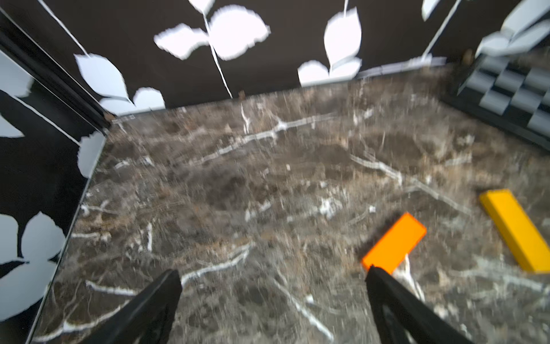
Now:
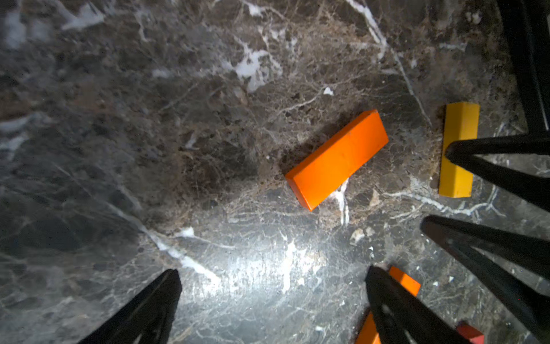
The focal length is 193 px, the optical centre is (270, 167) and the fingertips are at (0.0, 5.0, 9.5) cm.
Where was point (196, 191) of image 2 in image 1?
[310, 272]
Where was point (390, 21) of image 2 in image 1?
[398, 162]
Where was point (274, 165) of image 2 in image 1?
[351, 255]
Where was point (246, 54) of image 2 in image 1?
[322, 201]
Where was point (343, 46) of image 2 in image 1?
[372, 184]
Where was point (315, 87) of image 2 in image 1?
[363, 207]
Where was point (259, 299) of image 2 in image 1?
out of view
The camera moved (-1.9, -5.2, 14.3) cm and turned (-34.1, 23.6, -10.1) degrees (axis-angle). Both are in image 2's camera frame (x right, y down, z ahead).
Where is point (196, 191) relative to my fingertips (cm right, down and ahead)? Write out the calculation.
In image 1: (310, 272)
Lens distortion: small, but non-square pixels can throw off triangulation
Depth ≈ 12.6 cm
Right of the camera = (x - centre x) * depth / focal length = (196 - 270) * 12.6 / 193 = -4.8 cm
Down from the camera = (y - centre y) * depth / focal length = (191 - 167) * 12.6 / 193 = 1.6 cm
Offset = (right, down, depth) - fingertips = (-4.8, 1.6, 12.6) - (0.0, 5.0, 9.5) = (-4.8, -3.4, 3.1) cm
Between the fingers? no
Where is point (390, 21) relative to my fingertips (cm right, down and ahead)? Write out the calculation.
In image 1: (398, 162)
Lens distortion: small
With the camera's turn undone = (398, 162) rotated by (34.1, -23.6, 10.1) degrees = (323, 59)
Disparity in x = 323 - 390 = -67 px
Pixels from centre = 323 - 270 = 53 px
Depth = (focal length * move right - pixels from centre * move ahead) / disparity = (193 * (-1.9) - 53 * 14.3) / (-67) = (-366.7 - 757.9) / (-67) = -1124.6 / (-67) = 16.8 cm
Right of the camera ≈ 10.6 cm
Down from the camera ≈ -12.0 cm
Offset = (right, down, depth) - fingertips = (10.6, -12.0, 16.8) - (0.0, 5.0, 9.5) = (10.6, -17.0, 7.3) cm
Between the fingers? no
